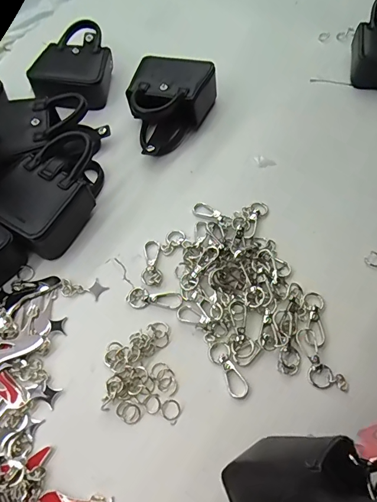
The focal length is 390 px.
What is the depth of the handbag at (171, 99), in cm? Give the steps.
Opposite edges: (159, 56), (159, 156)
Actual size ~ 9.6 cm
Size in pixels = 156 - 56 = 100 px
Distance = focal length * actual size / size in pixels = 390 * 9.6 / 100 = 37.4 cm
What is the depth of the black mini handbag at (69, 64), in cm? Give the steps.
Opposite edges: (88, 19), (89, 109)
Actual size ~ 9.6 cm
Size in pixels = sqrt((89 - 88)**2 + (109 - 19)**2) = 90 px
Distance = focal length * actual size / size in pixels = 390 * 9.6 / 90 = 41.6 cm
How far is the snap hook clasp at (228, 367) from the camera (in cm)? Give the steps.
Opposite edges: (213, 343), (243, 399)
Actual size ~ 4.3 cm
Size in pixels = sqrt((243 - 213)**2 + (399 - 343)**2) = 64 px
Distance = focal length * actual size / size in pixels = 390 * 4.3 / 64 = 26.2 cm
